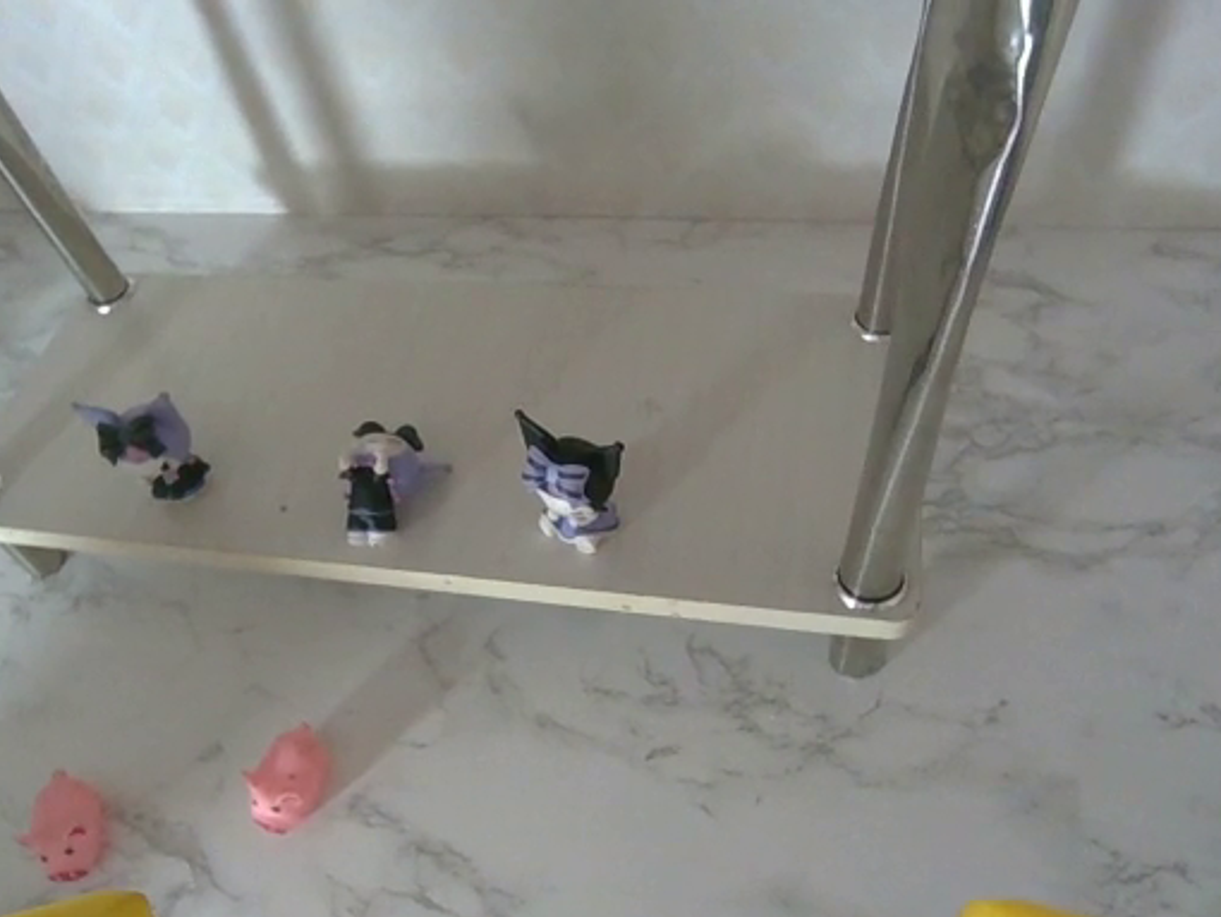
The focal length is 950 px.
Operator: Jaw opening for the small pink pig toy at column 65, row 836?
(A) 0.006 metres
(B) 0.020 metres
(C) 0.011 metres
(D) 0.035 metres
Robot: D
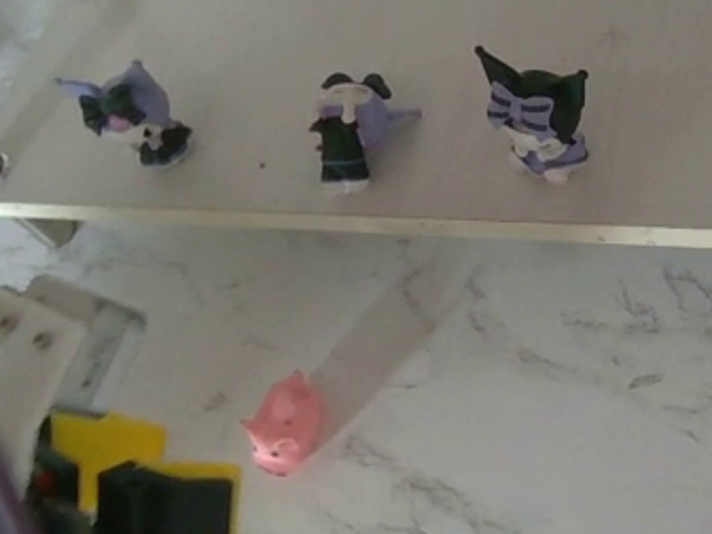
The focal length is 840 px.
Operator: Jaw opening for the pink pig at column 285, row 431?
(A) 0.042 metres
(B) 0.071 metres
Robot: A
